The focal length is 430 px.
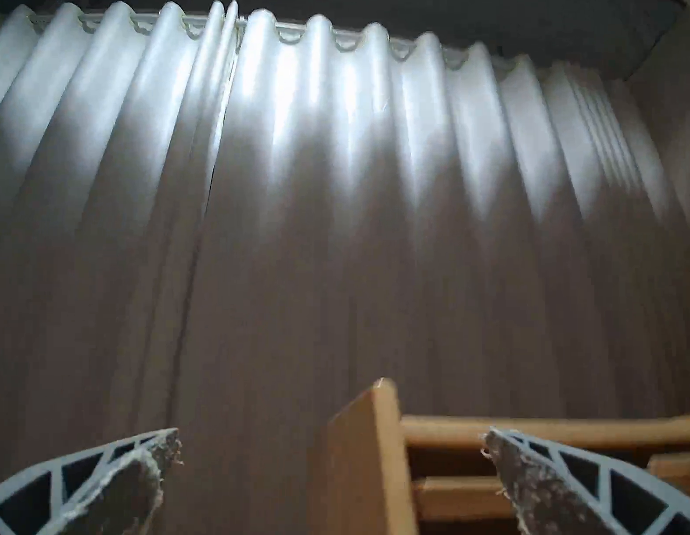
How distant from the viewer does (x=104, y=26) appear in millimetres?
1611

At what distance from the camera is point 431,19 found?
7.731 ft

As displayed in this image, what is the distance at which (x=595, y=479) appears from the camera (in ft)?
0.241

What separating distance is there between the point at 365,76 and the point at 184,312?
1198mm

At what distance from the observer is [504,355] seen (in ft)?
3.944

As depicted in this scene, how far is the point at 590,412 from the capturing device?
1.129 metres

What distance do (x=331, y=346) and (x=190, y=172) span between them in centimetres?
68.6

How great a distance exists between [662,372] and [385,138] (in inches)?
48.20

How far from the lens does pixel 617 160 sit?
1.724 meters

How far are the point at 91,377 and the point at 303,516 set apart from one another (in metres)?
0.606

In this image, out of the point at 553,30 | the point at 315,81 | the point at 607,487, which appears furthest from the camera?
the point at 553,30

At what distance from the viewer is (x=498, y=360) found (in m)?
1.184

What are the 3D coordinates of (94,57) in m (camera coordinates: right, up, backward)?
(-0.927, 0.799, -1.510)

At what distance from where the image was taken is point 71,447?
87.2 cm

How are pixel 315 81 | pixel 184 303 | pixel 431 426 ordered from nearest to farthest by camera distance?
1. pixel 431 426
2. pixel 184 303
3. pixel 315 81

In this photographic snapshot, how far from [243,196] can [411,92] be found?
0.885 meters

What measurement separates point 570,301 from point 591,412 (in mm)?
356

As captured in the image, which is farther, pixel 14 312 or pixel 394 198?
pixel 394 198

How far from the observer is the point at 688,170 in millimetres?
1742

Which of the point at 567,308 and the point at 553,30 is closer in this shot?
the point at 567,308

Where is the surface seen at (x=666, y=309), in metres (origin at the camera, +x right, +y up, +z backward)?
(1.122, -0.127, -1.371)

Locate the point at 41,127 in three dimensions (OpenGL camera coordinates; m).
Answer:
(-1.006, 0.483, -1.329)

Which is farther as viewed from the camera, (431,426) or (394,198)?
(394,198)
